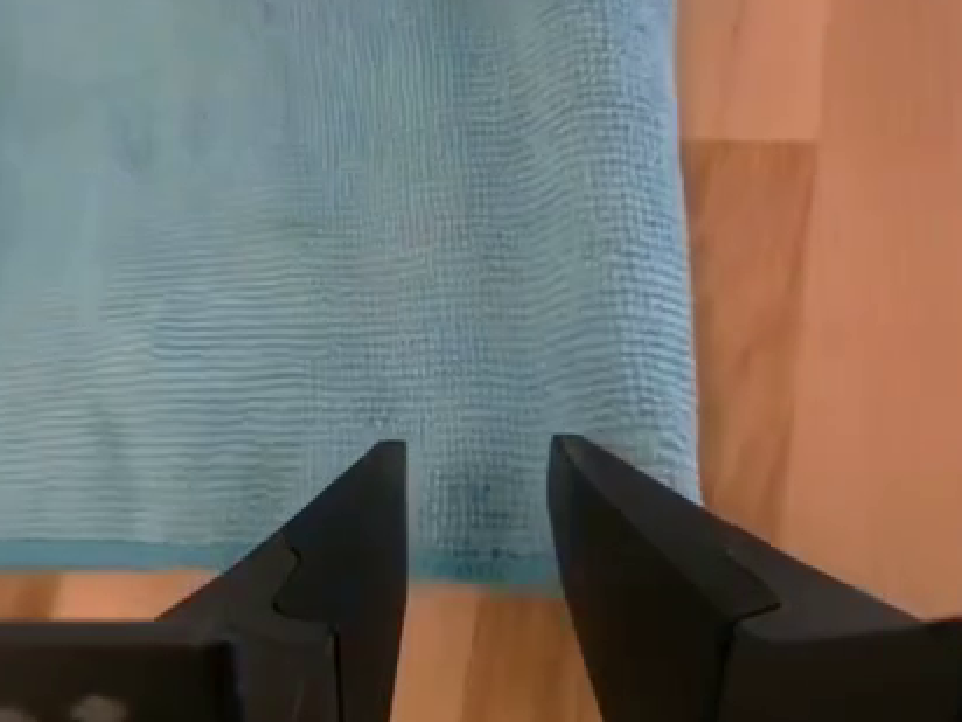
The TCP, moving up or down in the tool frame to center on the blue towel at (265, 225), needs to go 2.6 centimeters up.
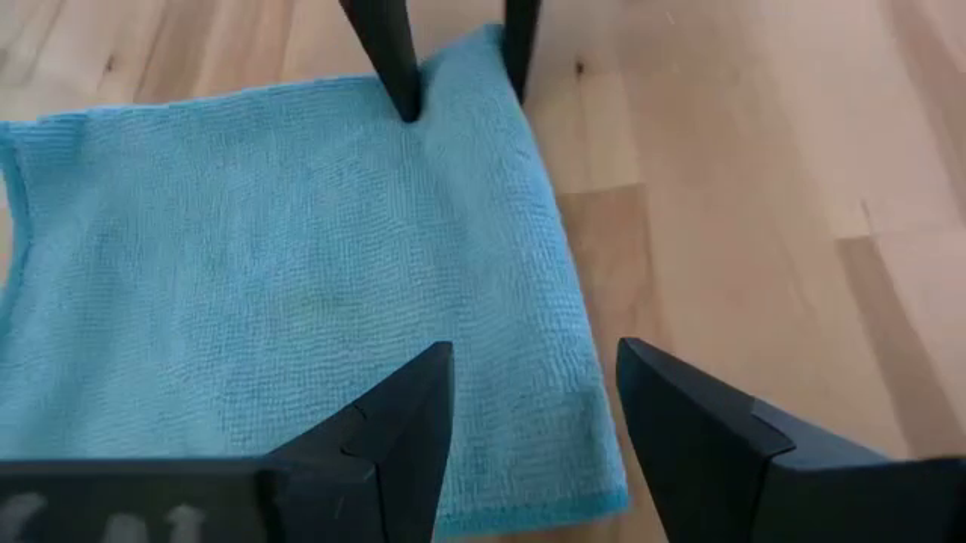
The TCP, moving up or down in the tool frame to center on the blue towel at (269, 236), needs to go 1.5 centimeters up.
